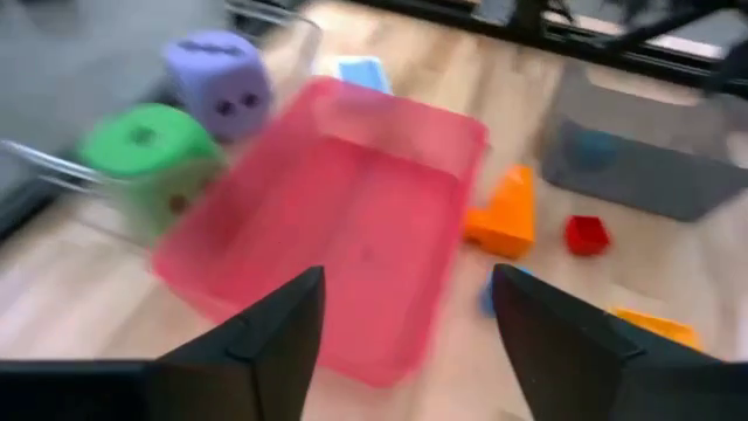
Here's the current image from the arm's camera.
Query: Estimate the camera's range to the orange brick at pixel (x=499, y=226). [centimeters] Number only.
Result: 32.8
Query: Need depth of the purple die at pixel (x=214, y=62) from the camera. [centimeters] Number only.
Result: 35.7
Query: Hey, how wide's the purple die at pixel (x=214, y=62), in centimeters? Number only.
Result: 8.8
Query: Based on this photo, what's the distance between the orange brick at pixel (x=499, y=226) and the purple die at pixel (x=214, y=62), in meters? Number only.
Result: 0.305
